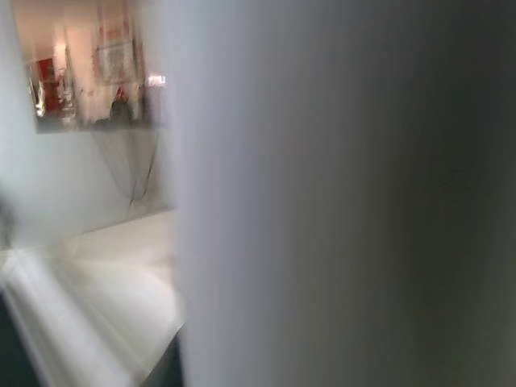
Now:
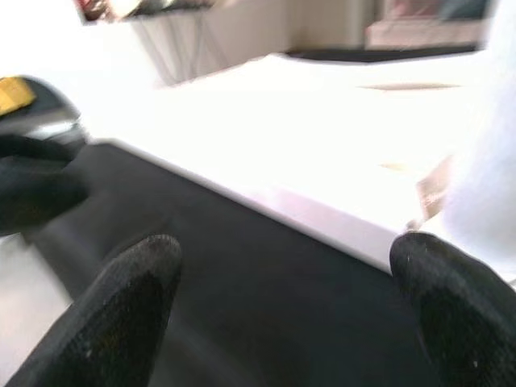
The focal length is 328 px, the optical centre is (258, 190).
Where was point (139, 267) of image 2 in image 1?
on the gripper
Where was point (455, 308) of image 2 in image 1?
out of view
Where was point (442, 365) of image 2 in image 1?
on the gripper
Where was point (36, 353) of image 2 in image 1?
on the gripper
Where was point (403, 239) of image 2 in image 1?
on the gripper
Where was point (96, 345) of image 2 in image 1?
on the gripper
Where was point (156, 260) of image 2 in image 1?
on the gripper
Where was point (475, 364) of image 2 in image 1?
out of view
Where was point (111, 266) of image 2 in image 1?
on the gripper
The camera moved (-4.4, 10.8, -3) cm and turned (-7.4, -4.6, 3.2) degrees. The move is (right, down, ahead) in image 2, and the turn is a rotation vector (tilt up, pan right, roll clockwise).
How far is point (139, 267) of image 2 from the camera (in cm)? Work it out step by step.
Match in image 1: it moves with the camera, so can't triangulate
Estimated depth ≈ 7.6 cm
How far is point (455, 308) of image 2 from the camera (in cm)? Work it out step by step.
Match in image 1: out of view, so can't triangulate
Estimated depth ≈ 7.0 cm
